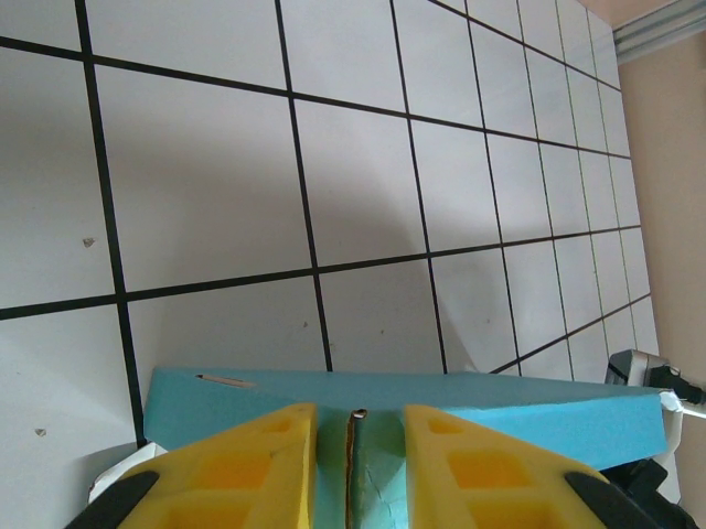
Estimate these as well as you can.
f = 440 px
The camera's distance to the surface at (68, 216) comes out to 16.9 cm.
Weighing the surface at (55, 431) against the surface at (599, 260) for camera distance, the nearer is the surface at (55, 431).
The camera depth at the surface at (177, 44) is 20.3 cm.
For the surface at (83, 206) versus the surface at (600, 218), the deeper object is the surface at (600, 218).
